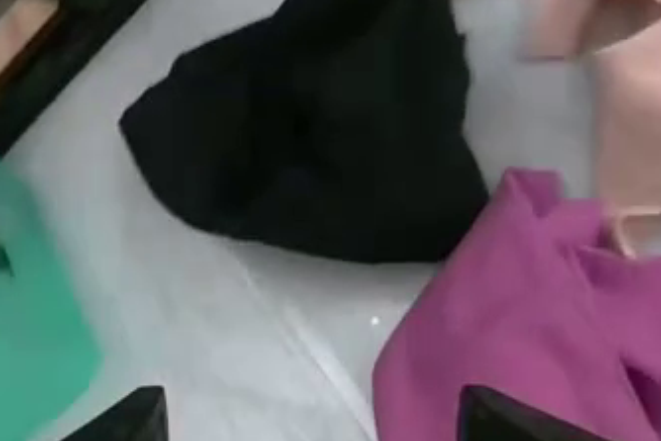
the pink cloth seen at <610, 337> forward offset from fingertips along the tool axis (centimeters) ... 16.0
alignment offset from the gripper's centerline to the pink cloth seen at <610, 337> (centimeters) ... right: 14.1 / down: 5.5
